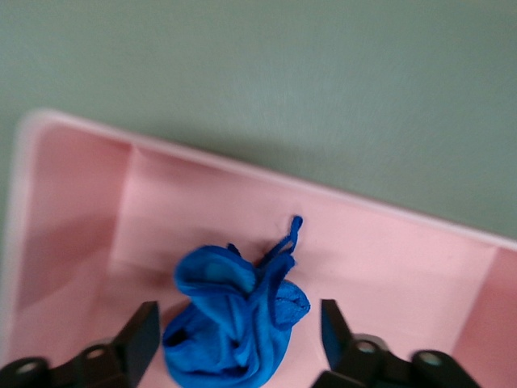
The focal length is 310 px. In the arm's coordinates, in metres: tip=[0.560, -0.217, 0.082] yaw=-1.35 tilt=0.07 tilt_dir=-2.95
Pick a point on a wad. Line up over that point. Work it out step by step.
Wad: pixel (236, 314)
Going straight down, the gripper lands at: (242, 278)
Error right in the picture: about -0.004 m
Error up in the picture: about -0.024 m
Picture right, in the arm's axes = (cos(yaw), sin(yaw)) = (cos(-1.35), sin(-1.35)) = (0.219, -0.976)
Picture up, in the arm's axes = (-sin(yaw), cos(yaw)) = (0.976, 0.219)
Move = error right * picture right + error up * picture up = -0.004 * (0.219, -0.976) + (-0.024) * (0.976, 0.219) = (-0.024, -0.001) m
New position = tip + move = (0.560, -0.217) + (-0.024, -0.001) = (0.536, -0.218) m
Length of the move = sqrt((-0.024)^2 + (-0.001)^2) = 0.024 m
Lined up to begin with (within 0.02 m)? 0.024 >= 0.02, so no
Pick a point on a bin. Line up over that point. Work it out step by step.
Bin: pixel (388, 242)
Going straight down, the gripper lands at: (242, 278)
Error right in the picture: about 0.114 m
Error up in the picture: about 0.004 m
Picture right, in the arm's axes = (cos(yaw), sin(yaw)) = (cos(-1.35), sin(-1.35)) = (0.219, -0.976)
Picture up, in the arm's axes = (-sin(yaw), cos(yaw)) = (0.976, 0.219)
Move = error right * picture right + error up * picture up = 0.114 * (0.219, -0.976) + 0.004 * (0.976, 0.219) = (0.029, -0.110) m
New position = tip + move = (0.560, -0.217) + (0.029, -0.110) = (0.589, -0.327) m
Length of the move = sqrt(0.029^2 + (-0.110)^2) = 0.114 m
Lined up to begin with (within 0.02 m)? 0.114 >= 0.02, so no
